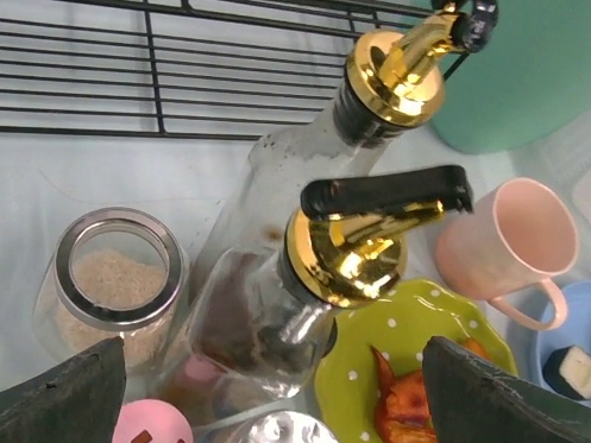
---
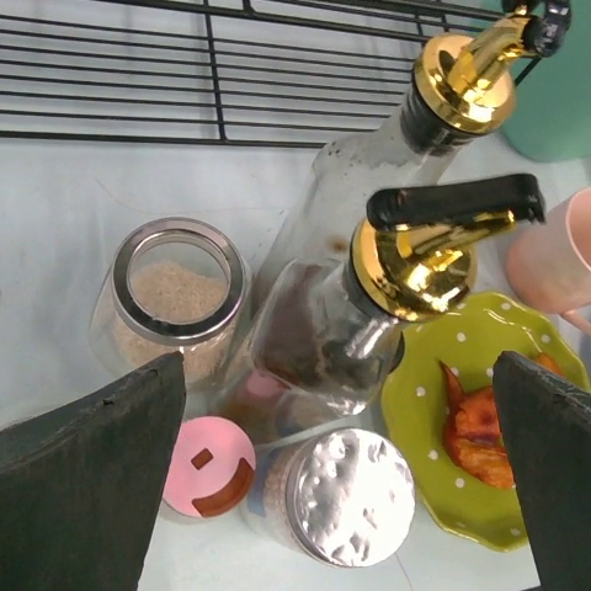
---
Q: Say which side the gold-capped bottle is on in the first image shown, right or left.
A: Right
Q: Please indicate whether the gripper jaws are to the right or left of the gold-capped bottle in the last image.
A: Left
